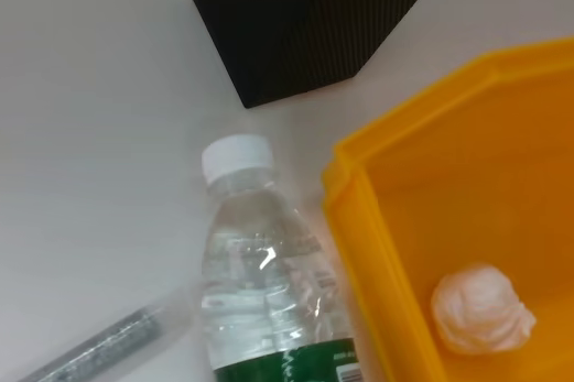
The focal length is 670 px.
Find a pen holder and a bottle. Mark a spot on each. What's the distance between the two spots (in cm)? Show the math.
Pen holder: pixel (296, 20), depth ≈ 27.7 cm
Bottle: pixel (272, 309), depth ≈ 25.6 cm
Difference in the image plane ≈ 11.8 cm
Depth difference = 27.7 - 25.6 = 2.1 cm
Straight-line distance = √(difference in the image plane² + depth difference²) = √(11.8² + 2.1²) = 12.0 cm
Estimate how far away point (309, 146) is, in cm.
34.9
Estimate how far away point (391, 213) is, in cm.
34.5
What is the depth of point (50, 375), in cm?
27.4
